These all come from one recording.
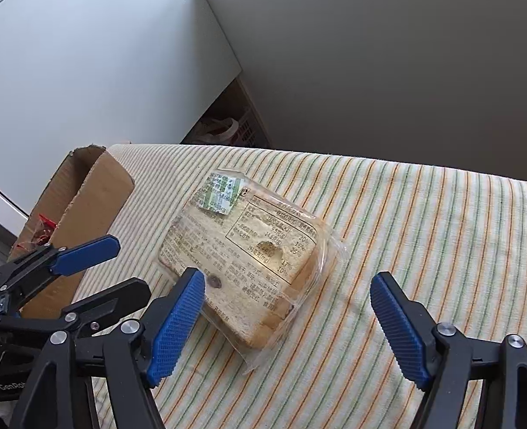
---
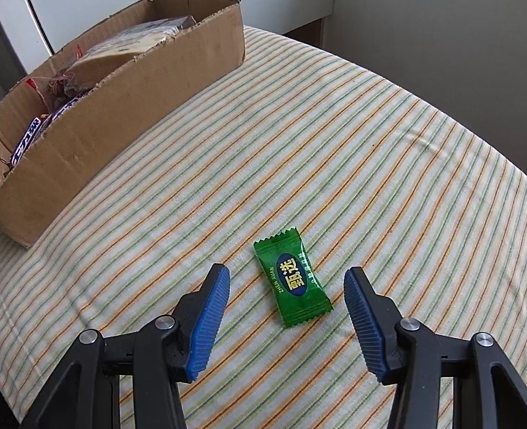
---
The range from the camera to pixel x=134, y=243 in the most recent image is 0.141 metres.
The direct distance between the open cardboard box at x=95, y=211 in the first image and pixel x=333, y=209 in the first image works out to 0.251 metres.
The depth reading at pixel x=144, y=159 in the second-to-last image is 0.330 metres.
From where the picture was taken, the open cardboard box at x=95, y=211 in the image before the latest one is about 0.260 metres away.
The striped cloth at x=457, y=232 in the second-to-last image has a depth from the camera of 0.137 metres.
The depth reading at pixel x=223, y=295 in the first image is 0.143 metres.
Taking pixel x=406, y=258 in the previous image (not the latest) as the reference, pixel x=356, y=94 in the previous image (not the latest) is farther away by 0.433 metres.
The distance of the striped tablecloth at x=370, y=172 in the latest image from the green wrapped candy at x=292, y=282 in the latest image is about 0.081 metres.
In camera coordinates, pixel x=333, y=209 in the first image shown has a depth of 0.183 metres.
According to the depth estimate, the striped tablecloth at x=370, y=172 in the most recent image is 0.149 metres from the camera.
